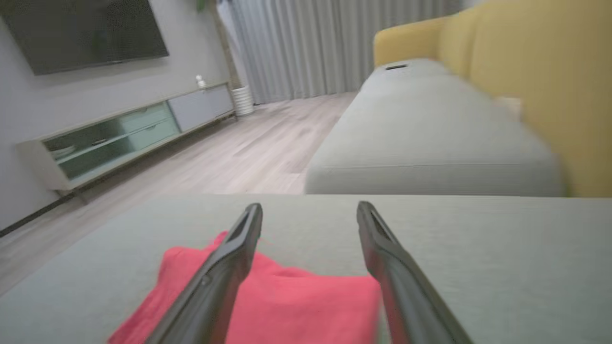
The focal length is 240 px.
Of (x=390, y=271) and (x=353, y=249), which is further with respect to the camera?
(x=353, y=249)

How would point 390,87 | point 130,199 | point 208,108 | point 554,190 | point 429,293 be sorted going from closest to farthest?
point 429,293, point 554,190, point 390,87, point 130,199, point 208,108

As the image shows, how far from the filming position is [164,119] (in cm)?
216.5

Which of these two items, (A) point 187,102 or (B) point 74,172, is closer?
(B) point 74,172

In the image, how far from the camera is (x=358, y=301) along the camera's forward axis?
0.564 feet

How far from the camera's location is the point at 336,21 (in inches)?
124.36

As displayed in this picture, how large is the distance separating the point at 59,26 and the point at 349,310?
8.549 feet

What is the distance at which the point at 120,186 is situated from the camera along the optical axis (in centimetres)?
180.6

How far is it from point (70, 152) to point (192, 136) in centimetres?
139.8

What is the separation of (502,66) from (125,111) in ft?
7.77

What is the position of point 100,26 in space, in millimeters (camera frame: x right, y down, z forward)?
(-1671, -1337, 1807)

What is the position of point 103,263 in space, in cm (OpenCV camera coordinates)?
(-31.1, 11.1, 35.1)

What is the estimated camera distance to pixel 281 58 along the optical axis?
3.64 m

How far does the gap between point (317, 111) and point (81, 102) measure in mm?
2144

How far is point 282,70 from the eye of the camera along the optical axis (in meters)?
3.74

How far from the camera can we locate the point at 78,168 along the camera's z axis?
1592 mm

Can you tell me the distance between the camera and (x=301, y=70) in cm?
364.5

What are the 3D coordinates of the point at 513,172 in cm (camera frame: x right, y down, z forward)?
(41.1, -3.7, 45.7)

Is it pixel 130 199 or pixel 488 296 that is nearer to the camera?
pixel 488 296

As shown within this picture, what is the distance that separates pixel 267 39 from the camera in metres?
3.54

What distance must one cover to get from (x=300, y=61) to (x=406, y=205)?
380.5 centimetres

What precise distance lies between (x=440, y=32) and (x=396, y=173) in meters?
2.38

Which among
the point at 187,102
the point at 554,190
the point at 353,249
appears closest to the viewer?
the point at 353,249
